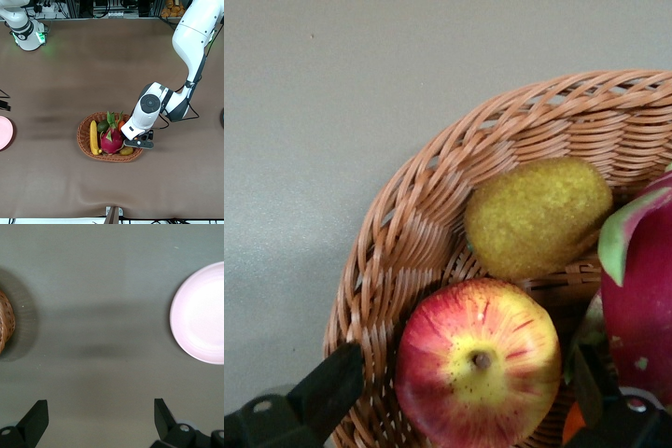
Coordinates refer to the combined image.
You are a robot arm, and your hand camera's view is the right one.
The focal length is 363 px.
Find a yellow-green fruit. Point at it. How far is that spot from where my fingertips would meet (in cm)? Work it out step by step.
Where the fingertips would meet: pixel (469, 365), depth ≈ 16.4 cm
Yellow-green fruit: pixel (538, 215), depth ≈ 14.7 cm
Forward = object depth − fingertip depth = 14.7 − 16.4 = -1.7 cm
Right of the fingertips ≈ 2.9 cm
Down from the fingertips ≈ -6.7 cm
Straight-line distance = √(forward² + right² + down²) = √((-1.7)² + 2.9² + (-6.7)²) = 7.5 cm
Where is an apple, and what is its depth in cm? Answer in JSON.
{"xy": [477, 361], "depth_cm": 14.6}
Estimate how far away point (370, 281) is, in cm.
14.0
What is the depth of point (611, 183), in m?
0.20
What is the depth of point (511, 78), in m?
0.21
